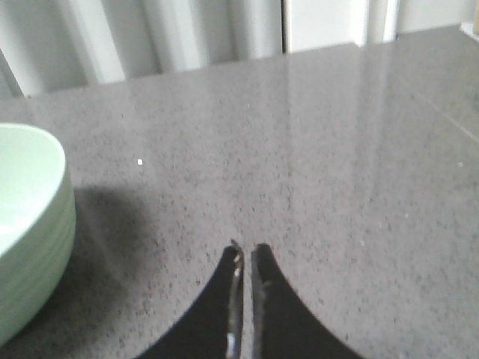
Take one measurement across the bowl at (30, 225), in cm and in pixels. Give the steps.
True size ≈ 13.4 cm
Edge pixels: (38, 128), (38, 312)
Size in the image = 312 - 128 = 184 px
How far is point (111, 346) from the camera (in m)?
0.239
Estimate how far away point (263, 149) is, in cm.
40.4
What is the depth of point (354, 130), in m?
0.412
